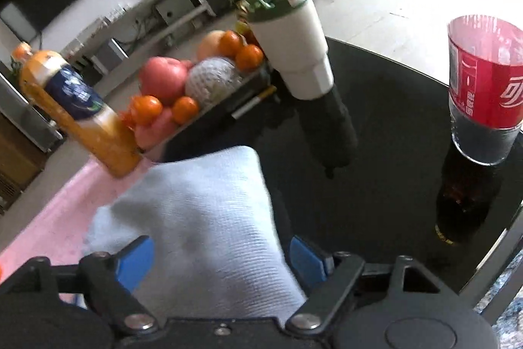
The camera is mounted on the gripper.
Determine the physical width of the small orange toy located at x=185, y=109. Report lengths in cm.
Best guess: 4.1 centimeters.
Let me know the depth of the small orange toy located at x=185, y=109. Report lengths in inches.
The small orange toy located at x=185, y=109 sits about 15.4 inches away.
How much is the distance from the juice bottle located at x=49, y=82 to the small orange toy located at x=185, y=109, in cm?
I get 21.1 centimeters.
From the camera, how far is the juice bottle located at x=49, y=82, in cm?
Close to 34.6 centimeters.
